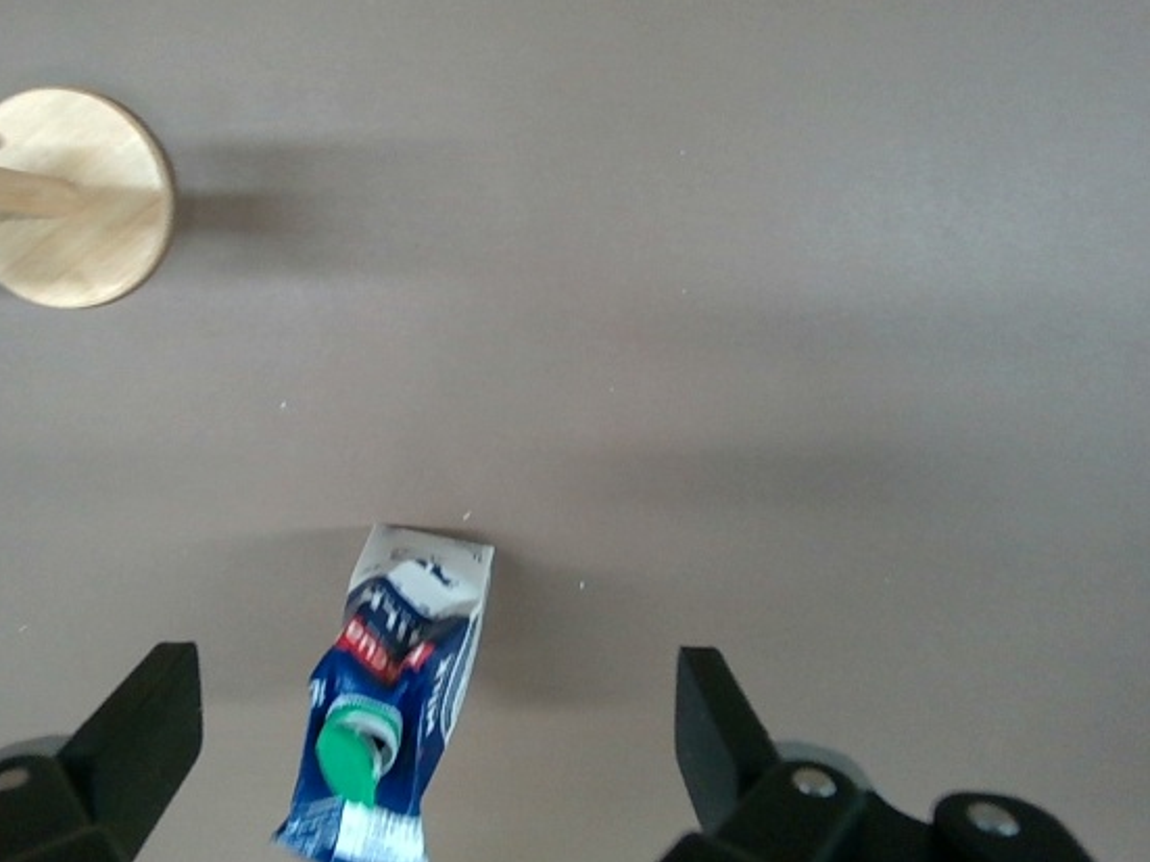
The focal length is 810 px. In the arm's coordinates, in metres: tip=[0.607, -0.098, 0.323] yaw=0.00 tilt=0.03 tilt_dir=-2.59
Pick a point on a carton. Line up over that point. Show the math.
Carton: at (389, 698)
Spot straight below the gripper: (487, 434)
Error right in the image ≈ -0.036 m
Error up in the image ≈ -0.076 m
Image right, in the arm's axes = (cos(yaw), sin(yaw)) = (cos(0.00), sin(0.00)) = (1.000, 0.000)
Image up, in the arm's axes = (-sin(yaw), cos(yaw)) = (0.000, 1.000)
Move = error right × image right + error up × image up = -0.036 × (1.000, 0.000) + (-0.076) × (0.000, 1.000) = (-0.036, -0.076) m
New position = tip + move = (0.607, -0.098) + (-0.036, -0.076) = (0.571, -0.174) m
Distance to move = √((-0.036)² + (-0.076)²) = 0.084 m
Lined up to begin with (within 0.02 m)? 0.084 ≥ 0.02, so no
